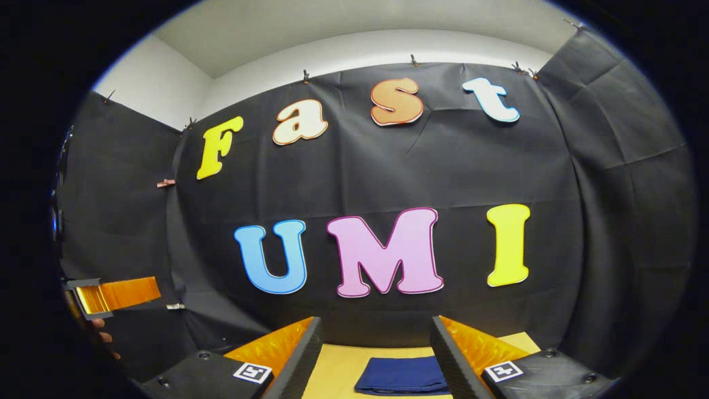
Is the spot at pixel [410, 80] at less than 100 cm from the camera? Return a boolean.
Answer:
true
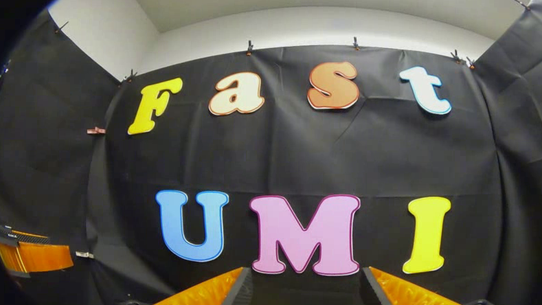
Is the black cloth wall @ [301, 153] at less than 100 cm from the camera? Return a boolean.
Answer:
true
